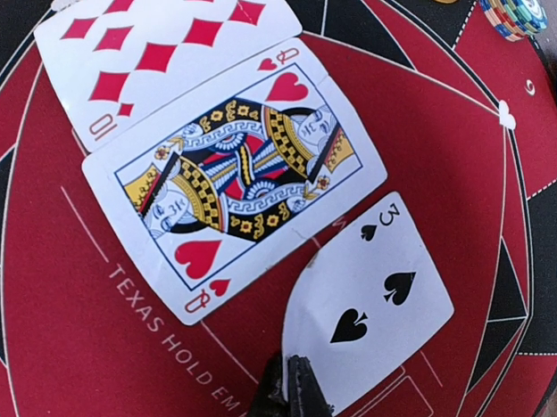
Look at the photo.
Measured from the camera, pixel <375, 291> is 98 millimeters away.
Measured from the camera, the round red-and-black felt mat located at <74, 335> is 79 millimeters away.
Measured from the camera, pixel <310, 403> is 64 millimeters away.
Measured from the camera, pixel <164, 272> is 82 millimeters away.
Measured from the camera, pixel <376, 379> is 99 millimeters away.
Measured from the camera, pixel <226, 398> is 89 millimeters away.
